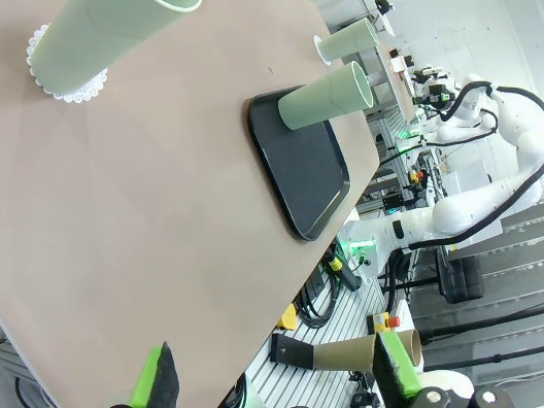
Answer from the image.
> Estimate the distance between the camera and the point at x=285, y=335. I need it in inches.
30.0 inches
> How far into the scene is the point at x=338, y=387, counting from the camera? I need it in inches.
34.9 inches
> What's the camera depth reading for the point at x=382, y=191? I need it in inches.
118.2 inches
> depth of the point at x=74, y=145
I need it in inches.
12.4 inches
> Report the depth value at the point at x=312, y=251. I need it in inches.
25.5 inches
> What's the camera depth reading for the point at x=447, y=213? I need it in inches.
39.3 inches
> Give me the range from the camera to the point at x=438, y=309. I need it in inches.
154.1 inches
